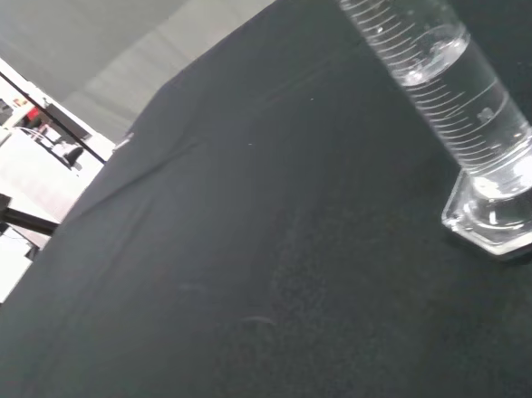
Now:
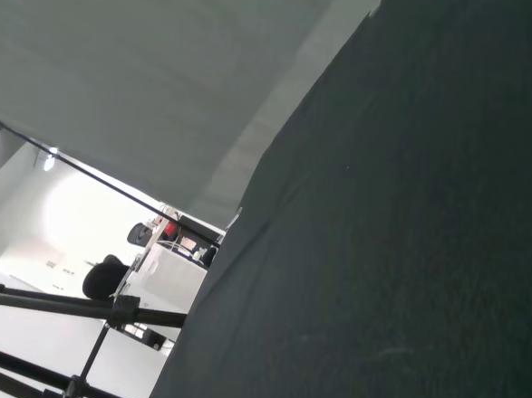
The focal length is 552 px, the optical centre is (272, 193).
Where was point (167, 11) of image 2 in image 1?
out of view
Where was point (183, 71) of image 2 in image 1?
out of view
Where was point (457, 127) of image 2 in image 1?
[346, 154]
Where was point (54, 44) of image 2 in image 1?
out of view
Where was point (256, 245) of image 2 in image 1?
[147, 182]
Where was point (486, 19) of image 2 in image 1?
hidden
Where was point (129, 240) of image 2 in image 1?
out of view
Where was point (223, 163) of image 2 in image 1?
[112, 65]
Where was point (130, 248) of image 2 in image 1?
out of view
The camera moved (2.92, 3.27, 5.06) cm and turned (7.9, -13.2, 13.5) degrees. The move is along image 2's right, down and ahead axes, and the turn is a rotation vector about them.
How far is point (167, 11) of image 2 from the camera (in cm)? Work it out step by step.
Match in image 1: out of view, so can't triangulate
Depth ≈ 185.9 cm
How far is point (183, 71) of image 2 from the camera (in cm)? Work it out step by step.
Match in image 1: out of view, so can't triangulate
Depth ≈ 204.7 cm
